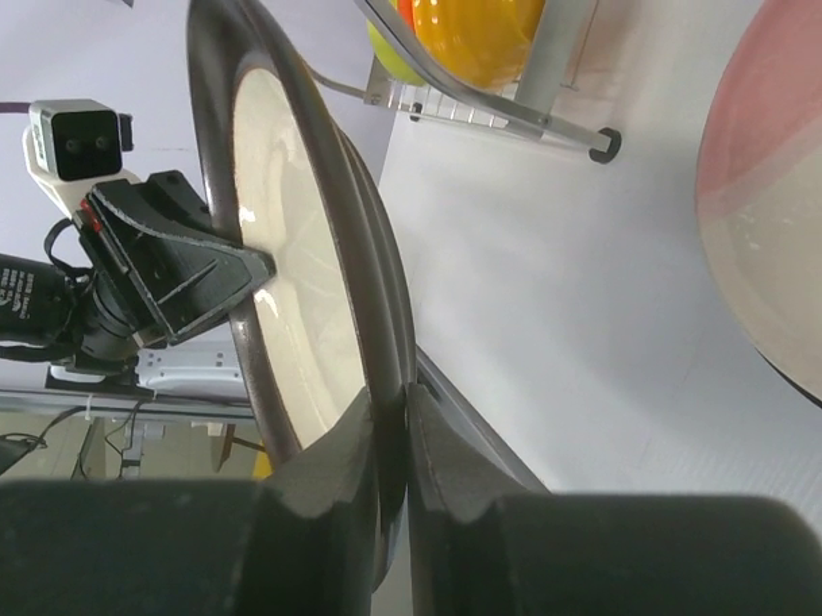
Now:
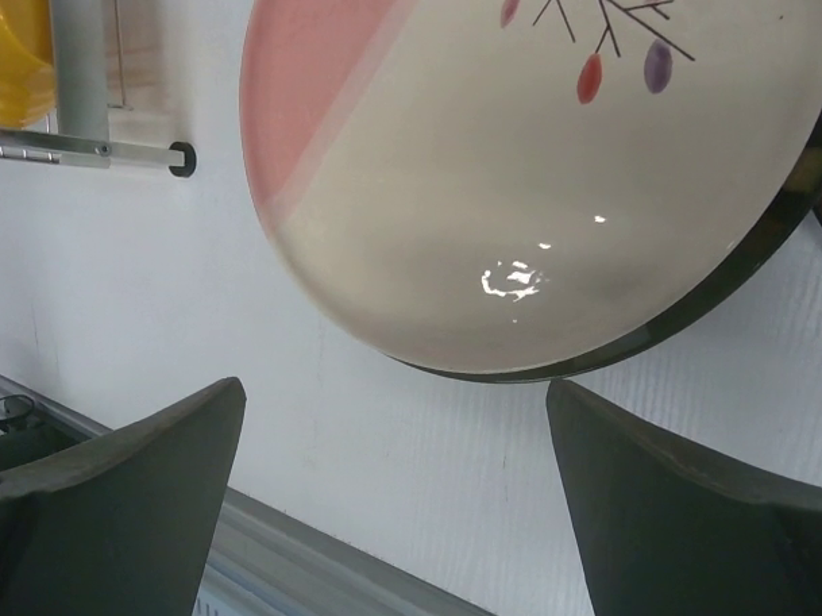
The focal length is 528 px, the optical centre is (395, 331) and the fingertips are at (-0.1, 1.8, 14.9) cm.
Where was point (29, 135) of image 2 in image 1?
[489, 97]
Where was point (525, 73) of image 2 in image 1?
out of view
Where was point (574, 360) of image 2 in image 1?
out of view
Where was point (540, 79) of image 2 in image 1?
out of view
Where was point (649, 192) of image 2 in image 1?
out of view
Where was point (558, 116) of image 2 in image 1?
out of view
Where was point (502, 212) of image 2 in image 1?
out of view
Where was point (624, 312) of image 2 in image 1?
out of view
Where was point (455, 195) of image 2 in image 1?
out of view
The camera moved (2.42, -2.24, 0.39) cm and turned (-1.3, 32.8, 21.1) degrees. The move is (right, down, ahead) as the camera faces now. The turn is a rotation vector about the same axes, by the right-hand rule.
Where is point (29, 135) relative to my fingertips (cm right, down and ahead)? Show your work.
Match in image 1: (489, 97)
Lens distortion: too large to triangulate
Depth by eye ≈ 27.3 cm
Right of the camera ≈ -19.2 cm
Down from the camera ≈ -10.3 cm
From the fingertips = (right, down, depth) − fingertips = (-19.2, -10.3, 27.3) − (-0.1, 1.8, 14.9) = (-19.1, -12.1, 12.4) cm
Between the fingers? no
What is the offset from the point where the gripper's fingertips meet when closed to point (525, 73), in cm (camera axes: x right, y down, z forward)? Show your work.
Match in image 1: out of view, so can't triangulate
Depth by eye ≈ 17.6 cm
Right of the camera = (x − centre x) × depth ÷ focal length = (525 − 395) × 17.6 ÷ 528 = 4.3 cm
Down from the camera = (y − centre y) × depth ÷ focal length = (73 − 331) × 17.6 ÷ 528 = -8.6 cm
From the fingertips = (right, down, depth) − fingertips = (4.3, -8.6, 17.6) − (-0.1, 1.8, 14.9) = (4.4, -10.4, 2.7) cm
Between the fingers? no
